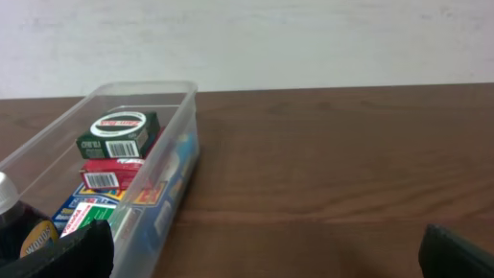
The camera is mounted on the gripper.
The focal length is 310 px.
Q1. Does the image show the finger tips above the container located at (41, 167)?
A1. no

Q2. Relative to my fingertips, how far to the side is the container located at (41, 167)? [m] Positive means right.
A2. -0.223

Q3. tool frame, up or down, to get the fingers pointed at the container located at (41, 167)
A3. down

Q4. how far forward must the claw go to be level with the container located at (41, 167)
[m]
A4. 0.190

